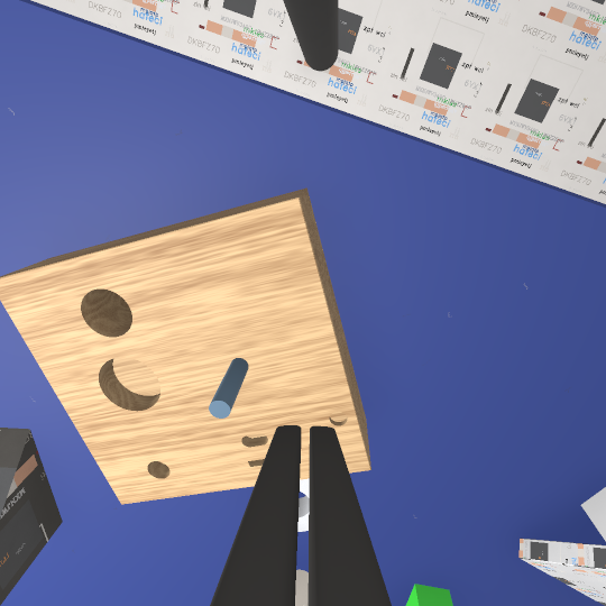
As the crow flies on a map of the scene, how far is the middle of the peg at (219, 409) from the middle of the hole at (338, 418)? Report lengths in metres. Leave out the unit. 0.07
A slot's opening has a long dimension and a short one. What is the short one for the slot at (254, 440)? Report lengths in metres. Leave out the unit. 0.01
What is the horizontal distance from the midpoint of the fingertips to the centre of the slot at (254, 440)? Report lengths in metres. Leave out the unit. 0.11
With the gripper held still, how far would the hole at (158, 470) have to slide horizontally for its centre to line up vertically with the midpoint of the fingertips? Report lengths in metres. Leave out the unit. 0.17
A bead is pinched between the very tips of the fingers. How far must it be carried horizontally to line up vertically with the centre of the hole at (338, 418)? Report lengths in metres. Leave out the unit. 0.08
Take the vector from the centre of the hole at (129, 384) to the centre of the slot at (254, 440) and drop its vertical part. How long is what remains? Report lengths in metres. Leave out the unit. 0.08
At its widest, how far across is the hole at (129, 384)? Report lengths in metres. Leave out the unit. 0.04
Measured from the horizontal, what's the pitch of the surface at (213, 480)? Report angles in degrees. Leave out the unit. 0
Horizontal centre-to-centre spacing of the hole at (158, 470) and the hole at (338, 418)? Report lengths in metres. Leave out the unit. 0.13
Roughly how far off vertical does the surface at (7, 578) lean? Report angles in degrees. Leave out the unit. 0
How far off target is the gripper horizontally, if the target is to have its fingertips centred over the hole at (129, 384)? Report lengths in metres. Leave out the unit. 0.13
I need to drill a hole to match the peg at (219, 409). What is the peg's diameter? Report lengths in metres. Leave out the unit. 0.01
